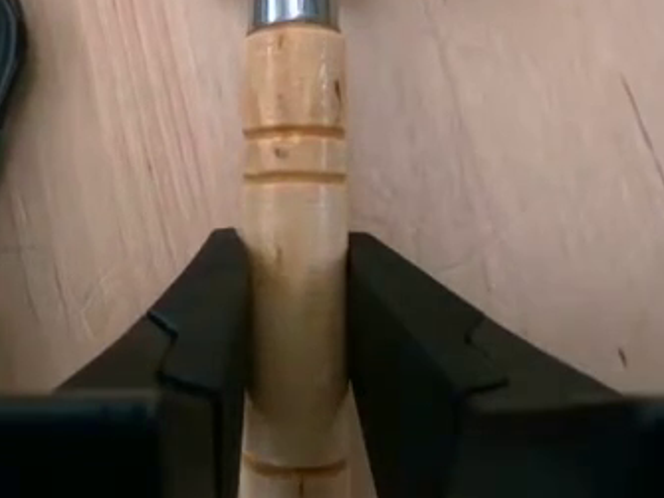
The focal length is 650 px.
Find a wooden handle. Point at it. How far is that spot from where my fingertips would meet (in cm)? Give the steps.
Where the fingertips would meet: pixel (301, 265), depth: about 10.9 cm
Wooden handle: pixel (292, 100), depth: about 9.5 cm
Ahead = object depth - fingertip depth = 9.5 - 10.9 = -1.4 cm
Right of the fingertips: about -0.3 cm
Down from the fingertips: about -2.7 cm
Straight-line distance = sqrt(ahead^2 + right^2 + down^2) = sqrt((-1.4)^2 + (-0.3)^2 + (-2.7)^2) = 3.1 cm
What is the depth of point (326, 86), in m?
0.096
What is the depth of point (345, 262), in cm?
9.6
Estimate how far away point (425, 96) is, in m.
0.112
